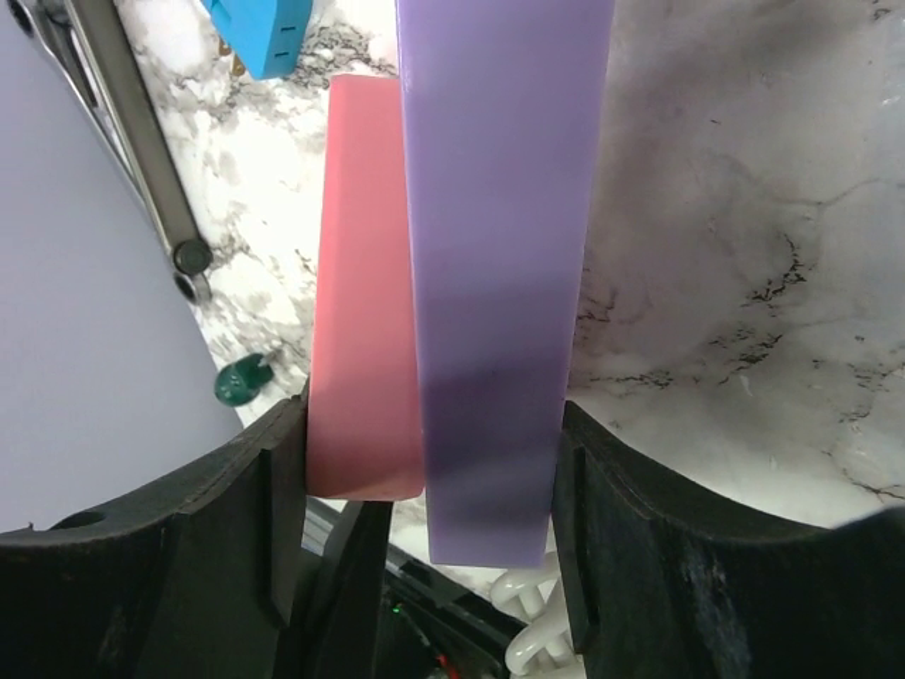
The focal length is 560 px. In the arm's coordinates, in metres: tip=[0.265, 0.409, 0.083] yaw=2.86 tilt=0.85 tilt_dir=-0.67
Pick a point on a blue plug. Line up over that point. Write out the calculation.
Blue plug: pixel (262, 28)
Spot straight below the gripper: (433, 415)
Offset right in the picture ~ -0.144 m
Offset up in the picture ~ 0.083 m
Picture right, in the arm's axes = (cos(yaw), sin(yaw)) = (cos(2.86), sin(2.86)) = (-0.961, 0.278)
Picture up, in the arm's axes = (-sin(yaw), cos(yaw)) = (-0.278, -0.961)
Move = offset right * picture right + offset up * picture up = -0.144 * (-0.961, 0.278) + 0.083 * (-0.278, -0.961) = (0.115, -0.120) m
Target = tip + move = (0.265, 0.409) + (0.115, -0.120) = (0.380, 0.289) m
Distance to move = sqrt(0.115**2 + (-0.120)**2) = 0.166 m
Lined up before moving (within 0.02 m)? 0.166 >= 0.02, so no
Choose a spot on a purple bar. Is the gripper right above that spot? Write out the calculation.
Purple bar: pixel (501, 74)
Spot straight below the gripper: (433, 415)
Offset right in the picture ~ 0.025 m
Offset up in the picture ~ 0.086 m
Picture right, in the arm's axes = (cos(yaw), sin(yaw)) = (cos(2.86), sin(2.86)) = (-0.961, 0.278)
Picture up, in the arm's axes = (-sin(yaw), cos(yaw)) = (-0.278, -0.961)
Move = offset right * picture right + offset up * picture up = 0.025 * (-0.961, 0.278) + 0.086 * (-0.278, -0.961) = (-0.048, -0.076) m
Target = tip + move = (0.265, 0.409) + (-0.048, -0.076) = (0.217, 0.333) m
Distance to move = sqrt((-0.048)**2 + (-0.076)**2) = 0.090 m
Lined up (within 0.02 m)? 0.090 >= 0.02, so no
